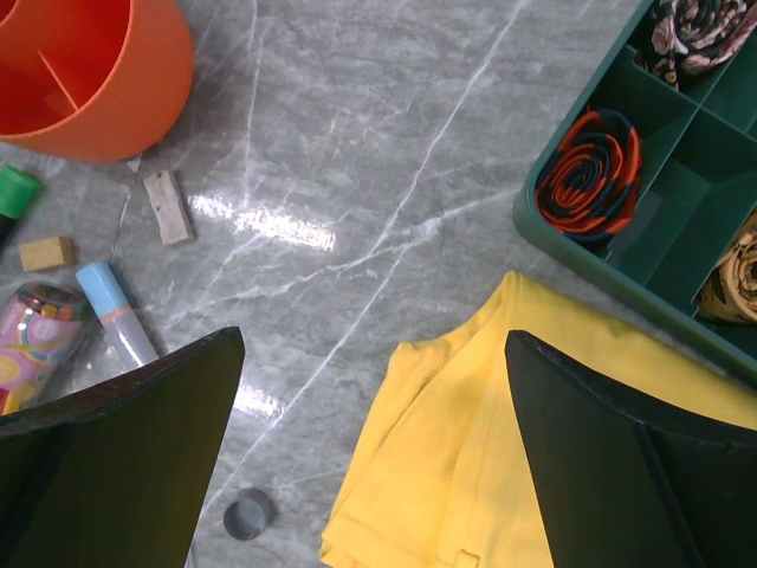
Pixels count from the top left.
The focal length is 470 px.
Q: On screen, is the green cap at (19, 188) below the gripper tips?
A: No.
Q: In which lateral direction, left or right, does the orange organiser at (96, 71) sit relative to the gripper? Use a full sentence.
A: Measured against the claw, the orange organiser at (96, 71) lies left.
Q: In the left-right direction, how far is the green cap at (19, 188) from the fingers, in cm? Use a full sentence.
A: Compared with the fingertips, the green cap at (19, 188) sits off to the side by 27.4 cm to the left.
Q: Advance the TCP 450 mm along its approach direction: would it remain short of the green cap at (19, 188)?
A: no
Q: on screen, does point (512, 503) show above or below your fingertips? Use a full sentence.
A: In the 2D image, point (512, 503) is below the fingertips.
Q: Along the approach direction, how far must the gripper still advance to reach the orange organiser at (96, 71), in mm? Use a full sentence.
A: Along the tool axis, the orange organiser at (96, 71) sits beyond the tool tip by 255 mm.
